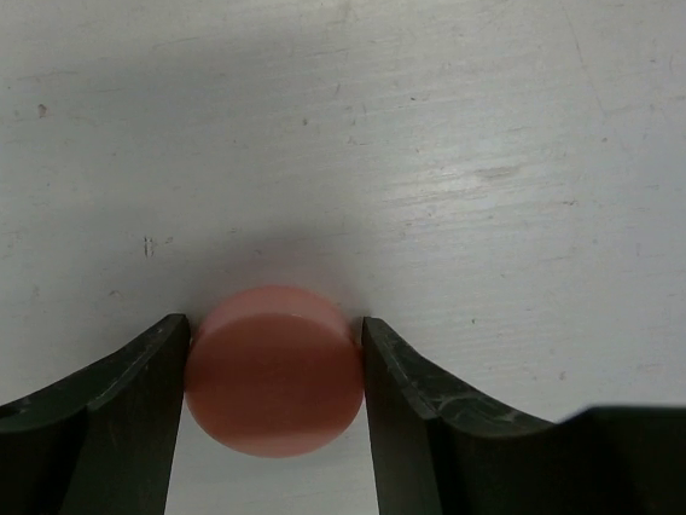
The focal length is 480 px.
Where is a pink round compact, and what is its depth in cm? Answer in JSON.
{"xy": [274, 385], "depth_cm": 13.7}
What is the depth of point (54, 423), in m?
0.066
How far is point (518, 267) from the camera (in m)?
0.147
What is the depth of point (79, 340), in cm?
15.3
